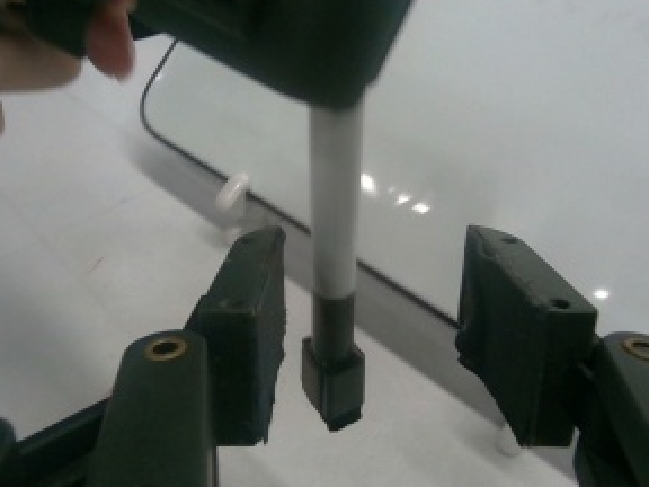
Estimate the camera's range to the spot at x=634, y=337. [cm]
7.1
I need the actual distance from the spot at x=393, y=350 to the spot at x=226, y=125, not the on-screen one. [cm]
15.5
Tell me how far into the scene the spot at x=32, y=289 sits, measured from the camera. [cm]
24.5
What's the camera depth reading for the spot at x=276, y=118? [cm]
26.3
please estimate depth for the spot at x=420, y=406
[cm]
20.0
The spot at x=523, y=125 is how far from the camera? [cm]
20.2
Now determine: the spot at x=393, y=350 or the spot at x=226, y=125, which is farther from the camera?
spot at x=226, y=125
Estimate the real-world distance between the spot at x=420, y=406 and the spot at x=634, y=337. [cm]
14.0
